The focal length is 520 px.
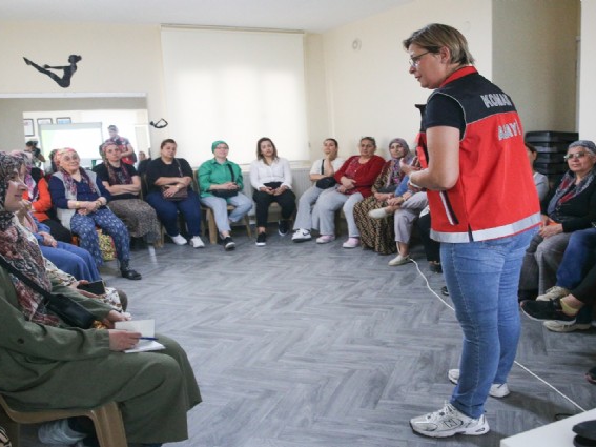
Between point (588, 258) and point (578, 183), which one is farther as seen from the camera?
point (578, 183)

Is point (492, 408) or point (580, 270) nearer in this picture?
point (492, 408)

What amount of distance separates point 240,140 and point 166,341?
5.32 meters

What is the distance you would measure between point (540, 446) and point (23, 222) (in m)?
3.25

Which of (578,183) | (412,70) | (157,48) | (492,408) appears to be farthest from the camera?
(157,48)

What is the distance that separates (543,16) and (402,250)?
2.82 meters

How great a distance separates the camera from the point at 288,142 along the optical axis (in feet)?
23.6

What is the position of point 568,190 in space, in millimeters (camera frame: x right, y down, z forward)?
(1835, -221, 3537)

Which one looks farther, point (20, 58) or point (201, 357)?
point (20, 58)

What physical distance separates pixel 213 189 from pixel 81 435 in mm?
4557

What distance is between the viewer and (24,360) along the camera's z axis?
1472 millimetres

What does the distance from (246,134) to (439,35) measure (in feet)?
17.7

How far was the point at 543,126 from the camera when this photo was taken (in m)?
5.33

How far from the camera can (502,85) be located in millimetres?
5057

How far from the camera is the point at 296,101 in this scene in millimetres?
7152

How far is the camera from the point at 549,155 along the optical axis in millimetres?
4734

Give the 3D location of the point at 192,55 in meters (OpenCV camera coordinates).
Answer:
(-1.32, -2.12, 6.54)

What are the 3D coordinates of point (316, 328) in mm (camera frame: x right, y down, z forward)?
(115, 639, 3162)

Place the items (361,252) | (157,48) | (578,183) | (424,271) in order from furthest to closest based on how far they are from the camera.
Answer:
(157,48)
(361,252)
(424,271)
(578,183)

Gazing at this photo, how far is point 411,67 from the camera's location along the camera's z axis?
5.88ft

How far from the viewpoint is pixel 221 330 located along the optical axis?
3.22m

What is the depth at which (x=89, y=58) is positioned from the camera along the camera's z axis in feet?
20.2

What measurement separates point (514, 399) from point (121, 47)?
5844mm
